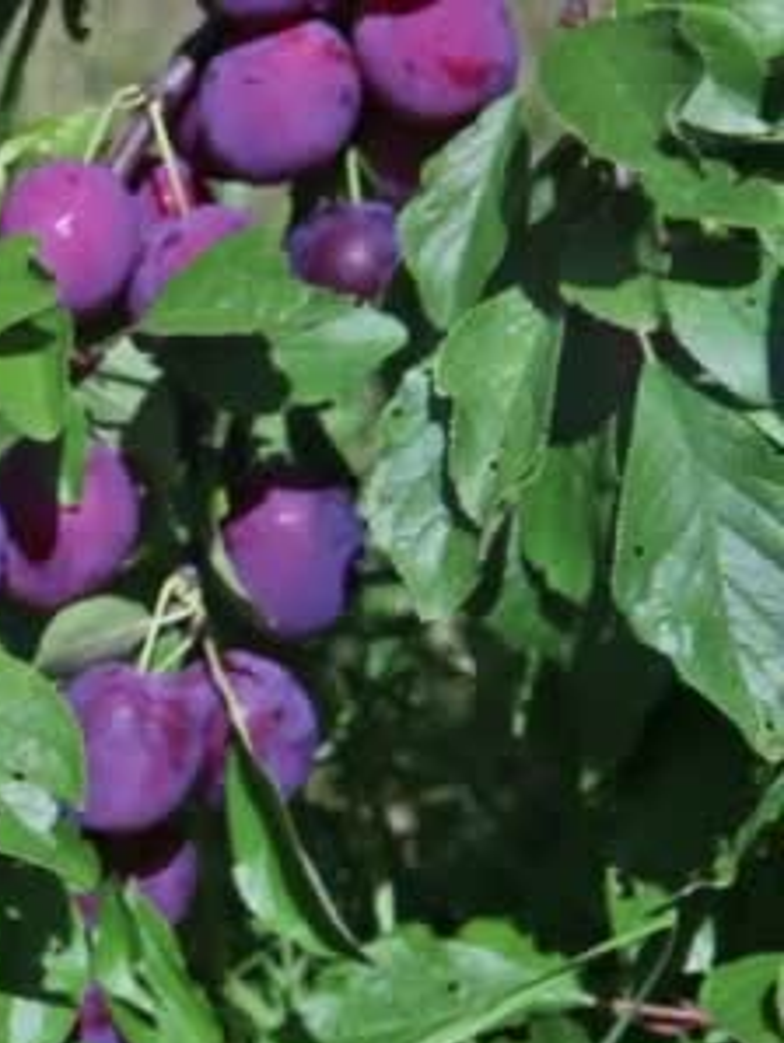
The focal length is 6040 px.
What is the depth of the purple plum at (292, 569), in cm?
128.1
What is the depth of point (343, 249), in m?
1.267
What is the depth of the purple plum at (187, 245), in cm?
125.4
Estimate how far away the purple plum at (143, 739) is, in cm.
125.7
